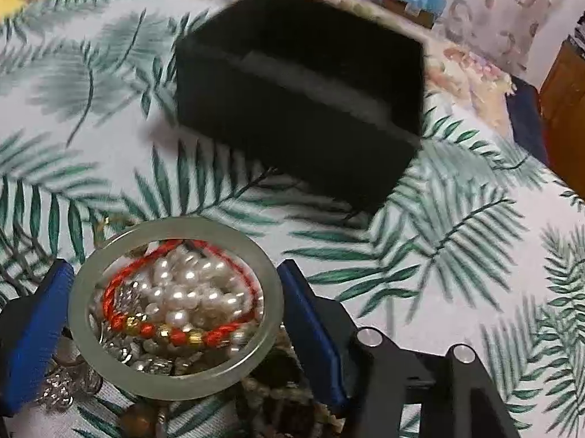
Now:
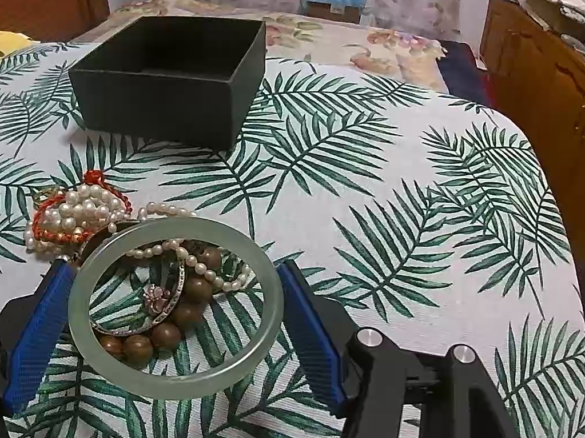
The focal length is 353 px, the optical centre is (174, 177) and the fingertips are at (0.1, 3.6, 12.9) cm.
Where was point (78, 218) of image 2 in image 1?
[192, 312]
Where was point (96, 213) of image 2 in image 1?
[220, 309]
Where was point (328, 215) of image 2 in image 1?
[462, 332]
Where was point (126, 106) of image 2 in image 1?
[254, 118]
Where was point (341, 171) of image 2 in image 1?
[478, 270]
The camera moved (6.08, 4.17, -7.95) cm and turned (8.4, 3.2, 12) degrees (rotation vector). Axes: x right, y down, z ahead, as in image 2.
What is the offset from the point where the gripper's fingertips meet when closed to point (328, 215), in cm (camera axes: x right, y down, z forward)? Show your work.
Match in image 1: (462, 332)
Lens distortion: too large to triangulate
Estimated depth ≈ 19.7 cm
Right of the camera ≈ 9.3 cm
Down from the camera ≈ 2.2 cm
Offset = (right, down, depth) − fingertips = (9.3, 2.2, 19.7) − (0.1, 3.6, 12.9) = (9.2, -1.4, 6.8) cm
Would the fingertips close on that exact spot? no
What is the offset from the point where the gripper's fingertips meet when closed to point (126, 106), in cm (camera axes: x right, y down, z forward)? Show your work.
Match in image 1: (254, 118)
Lens distortion: small
With the camera's turn undone = (254, 118) rotated by (-8.4, -3.2, -12) degrees = (224, 157)
Parallax in x = 224 − 126 = 98 px
Pixels from centre = 224 − 174 = 50 px
Depth = (focal length × move right − pixels from centre × move ahead) / parallax = (353 × 6.08 − 50 × (-7.95)) / 98 = (2146.24 − (-397.5)) / 98 = 2543.74 / 98 = 26.0 cm
Right of the camera ≈ -3.6 cm
Down from the camera ≈ -5.4 cm
Offset = (right, down, depth) − fingertips = (-3.6, -5.4, 26.0) − (0.1, 3.6, 12.9) = (-3.7, -9.0, 13.1) cm
Would the fingertips close on that exact spot? no
